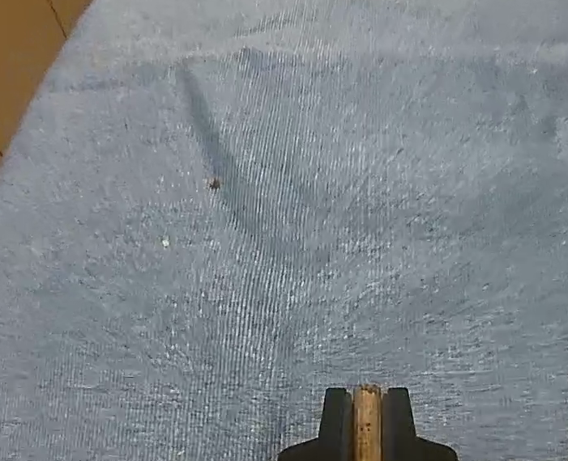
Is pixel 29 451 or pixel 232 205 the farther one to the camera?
pixel 232 205

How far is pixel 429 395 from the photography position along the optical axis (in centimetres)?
13.1

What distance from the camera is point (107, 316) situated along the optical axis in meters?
0.157

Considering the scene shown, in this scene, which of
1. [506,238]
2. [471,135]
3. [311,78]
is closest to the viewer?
[506,238]

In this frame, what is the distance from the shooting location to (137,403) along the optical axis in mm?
141

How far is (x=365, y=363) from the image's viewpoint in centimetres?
13.9

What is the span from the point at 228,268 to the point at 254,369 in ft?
0.114

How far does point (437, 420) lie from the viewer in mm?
127

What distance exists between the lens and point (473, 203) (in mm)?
162

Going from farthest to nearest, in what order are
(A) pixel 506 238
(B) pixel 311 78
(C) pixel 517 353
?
(B) pixel 311 78
(A) pixel 506 238
(C) pixel 517 353

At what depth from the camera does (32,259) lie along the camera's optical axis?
0.173 meters

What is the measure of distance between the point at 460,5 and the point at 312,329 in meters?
0.183

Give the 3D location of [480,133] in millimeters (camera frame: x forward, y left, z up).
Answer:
(178, -74, 38)

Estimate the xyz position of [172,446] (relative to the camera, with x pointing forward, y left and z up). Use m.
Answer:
(0.133, 0.034, -0.061)

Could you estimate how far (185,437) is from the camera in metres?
0.134

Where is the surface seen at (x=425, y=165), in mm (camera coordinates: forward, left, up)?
(173, -50, 24)

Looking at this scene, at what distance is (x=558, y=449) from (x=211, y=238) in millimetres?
128

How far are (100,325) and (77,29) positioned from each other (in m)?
0.184

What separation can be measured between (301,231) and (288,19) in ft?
0.397

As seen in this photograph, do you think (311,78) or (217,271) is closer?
(217,271)

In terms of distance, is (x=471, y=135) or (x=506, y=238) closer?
(x=506, y=238)

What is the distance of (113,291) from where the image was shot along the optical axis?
16.2cm

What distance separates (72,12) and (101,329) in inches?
51.11
